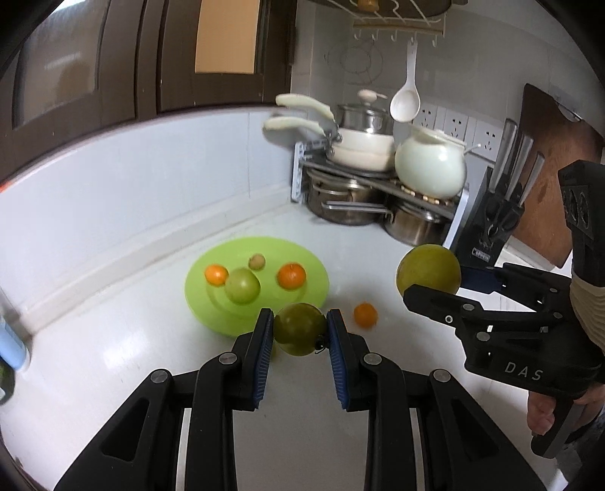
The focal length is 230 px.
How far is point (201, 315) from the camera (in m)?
0.285
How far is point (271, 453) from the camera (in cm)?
16.9
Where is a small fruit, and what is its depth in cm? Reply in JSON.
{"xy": [290, 275], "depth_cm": 34.0}
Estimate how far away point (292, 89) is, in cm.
51.7
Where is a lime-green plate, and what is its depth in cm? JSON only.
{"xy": [208, 302], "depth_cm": 31.1}
